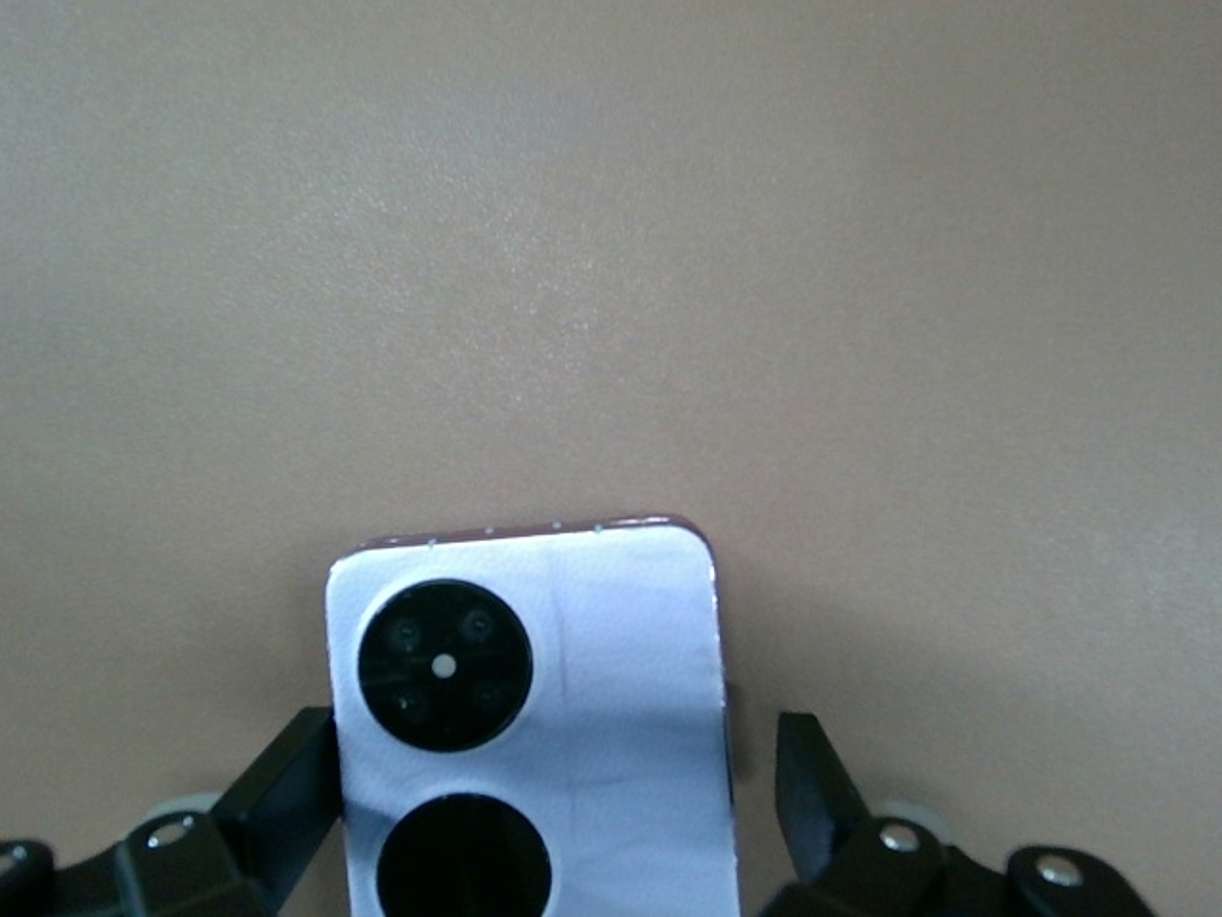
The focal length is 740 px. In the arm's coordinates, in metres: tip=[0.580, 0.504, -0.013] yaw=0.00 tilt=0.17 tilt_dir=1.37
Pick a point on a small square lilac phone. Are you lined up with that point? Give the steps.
Small square lilac phone: pixel (571, 667)
Going straight down, the gripper lands at: (566, 730)
Error right in the image ≈ 0.002 m
Error up in the image ≈ 0.020 m
Image right, in the arm's axes = (cos(yaw), sin(yaw)) = (cos(0.00), sin(0.00)) = (1.000, 0.000)
Image up, in the arm's axes = (-sin(yaw), cos(yaw)) = (0.000, 1.000)
Move = error right · image right + error up · image up = 0.002 · (1.000, 0.000) + 0.020 · (0.000, 1.000) = (0.002, 0.020) m
New position = tip + move = (0.580, 0.504) + (0.002, 0.020) = (0.582, 0.524) m
Distance to move = √(0.002² + 0.020²) = 0.02010 m
Lined up (within 0.02 m)? 0.02010 ≥ 0.02, so no
